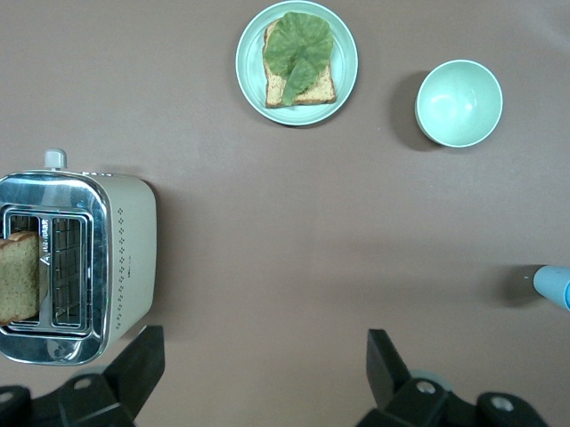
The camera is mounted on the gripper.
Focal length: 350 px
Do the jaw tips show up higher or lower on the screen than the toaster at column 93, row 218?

Lower

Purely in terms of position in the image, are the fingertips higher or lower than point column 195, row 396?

Higher

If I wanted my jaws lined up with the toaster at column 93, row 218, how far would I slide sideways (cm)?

Left: 23.4 centimeters

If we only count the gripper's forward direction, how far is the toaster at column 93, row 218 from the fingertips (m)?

Approx. 0.271 meters

